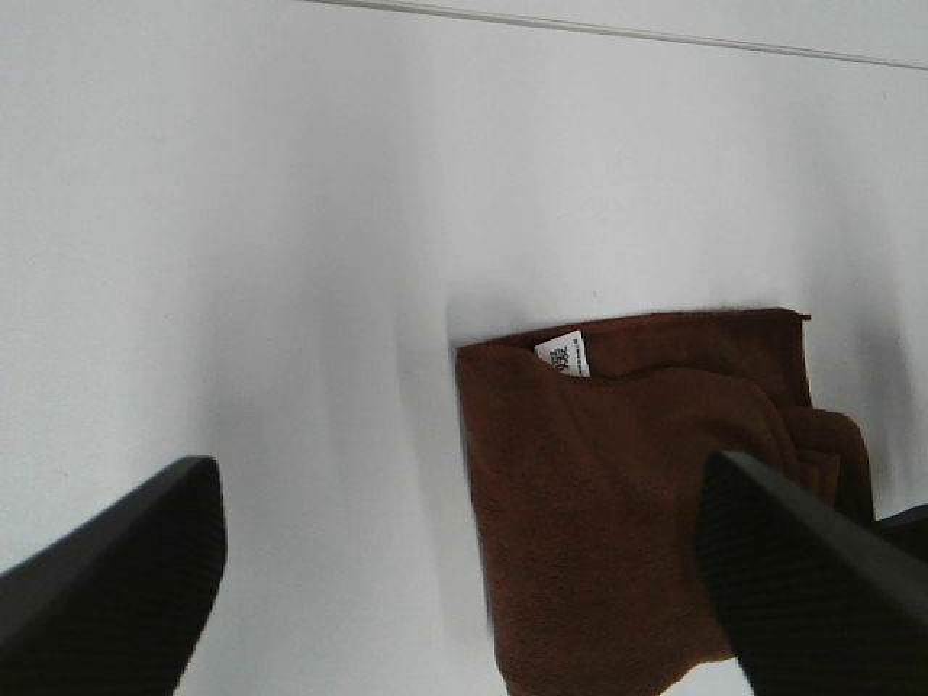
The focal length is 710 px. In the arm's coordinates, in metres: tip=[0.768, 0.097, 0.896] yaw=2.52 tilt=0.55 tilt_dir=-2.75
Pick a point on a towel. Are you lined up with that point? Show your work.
Towel: pixel (624, 495)
Going straight down, the gripper lands at: (317, 432)
Gap right in the image ≈ 0.115 m
Gap up in the image ≈ -0.022 m
Image right, in the arm's axes = (cos(yaw), sin(yaw)) = (cos(2.52), sin(2.52)) = (-0.813, 0.582)
Image up, in the arm's axes = (-sin(yaw), cos(yaw)) = (-0.582, -0.813)
Move = gap right × image right + gap up × image up = 0.115 × (-0.813, 0.582) + (-0.022) × (-0.582, -0.813) = (-0.081, 0.085) m
Target = tip + move = (0.768, 0.097) + (-0.081, 0.085) = (0.687, 0.182) m
Distance to move = √((-0.081)² + 0.085²) = 0.117 m
Lined up (within 0.02 m)? 0.117 ≥ 0.02, so no
